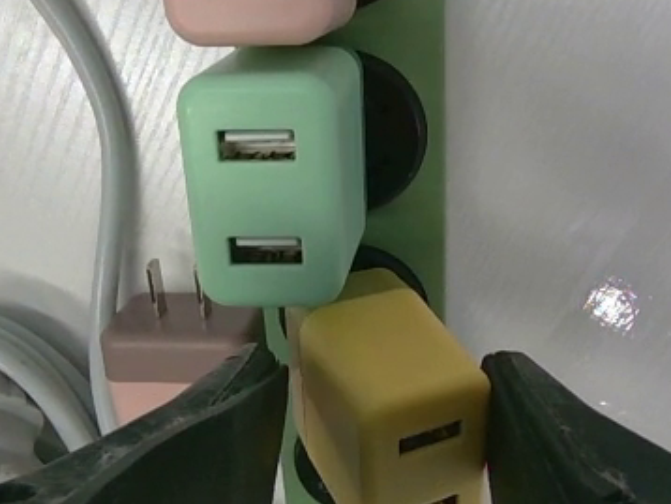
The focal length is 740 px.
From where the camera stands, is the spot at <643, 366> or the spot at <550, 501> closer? spot at <550, 501>
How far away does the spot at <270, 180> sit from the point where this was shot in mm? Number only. 121
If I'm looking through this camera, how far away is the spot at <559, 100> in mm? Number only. 181
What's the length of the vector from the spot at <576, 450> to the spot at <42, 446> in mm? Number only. 166
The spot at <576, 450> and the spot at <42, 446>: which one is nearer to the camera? spot at <576, 450>
